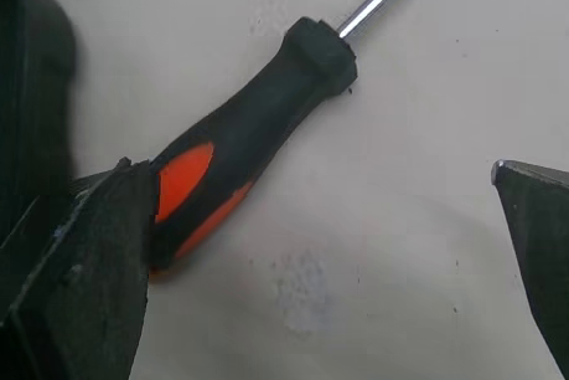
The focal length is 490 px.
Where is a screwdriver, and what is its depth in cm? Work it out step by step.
Position in the image: (208, 169)
Edges: (287, 31), (345, 89)
Span in pixels = sqrt((345 - 287)^2 + (89 - 31)^2) = 82 px
Actual span: about 2.2 cm
Depth = focal length * actual span / span in pixels = 490 * 2.2 / 82 = 13.1 cm
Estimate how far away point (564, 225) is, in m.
0.074
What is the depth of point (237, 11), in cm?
14.8
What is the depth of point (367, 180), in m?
0.136
